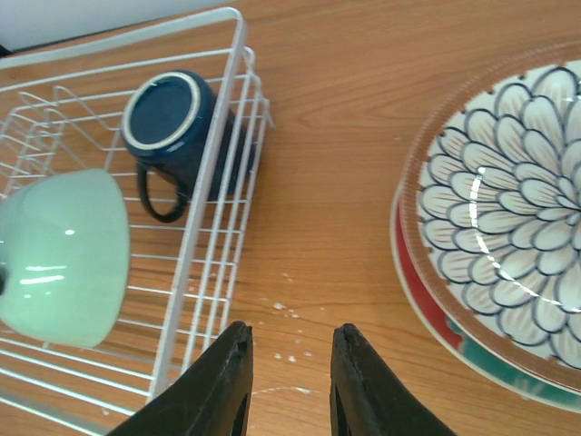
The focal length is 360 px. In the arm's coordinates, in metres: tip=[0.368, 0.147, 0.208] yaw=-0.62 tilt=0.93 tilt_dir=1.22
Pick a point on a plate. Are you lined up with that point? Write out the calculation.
Plate: at (531, 388)
Going straight down, the gripper lands at: (385, 356)
Error right in the image ≈ 0.086 m
Error up in the image ≈ -0.019 m
Image right, in the arm's axes = (cos(yaw), sin(yaw)) = (cos(-0.62), sin(-0.62)) = (0.814, -0.581)
Image up, in the arm's axes = (-sin(yaw), cos(yaw)) = (0.581, 0.814)
Move = error right × image right + error up × image up = 0.086 × (0.814, -0.581) + (-0.019) × (0.581, 0.814) = (0.059, -0.065) m
Goal = tip + move = (0.368, 0.147) + (0.059, -0.065) = (0.427, 0.082) m
Distance to move = √(0.059² + (-0.065)²) = 0.088 m
Lined up (within 0.02 m)? 0.088 ≥ 0.02, so no
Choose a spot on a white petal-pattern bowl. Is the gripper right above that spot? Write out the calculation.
White petal-pattern bowl: at (491, 199)
Going straight down, the gripper lands at: (385, 356)
Error right in the image ≈ 0.084 m
Error up in the image ≈ 0.094 m
Image right, in the arm's axes = (cos(yaw), sin(yaw)) = (cos(-0.62), sin(-0.62)) = (0.814, -0.581)
Image up, in the arm's axes = (-sin(yaw), cos(yaw)) = (0.581, 0.814)
Move = error right × image right + error up × image up = 0.084 × (0.814, -0.581) + 0.094 × (0.581, 0.814) = (0.123, 0.028) m
Goal = tip + move = (0.368, 0.147) + (0.123, 0.028) = (0.491, 0.175) m
Distance to move = √(0.123² + 0.028²) = 0.126 m
Lined up (within 0.02 m)? 0.126 ≥ 0.02, so no
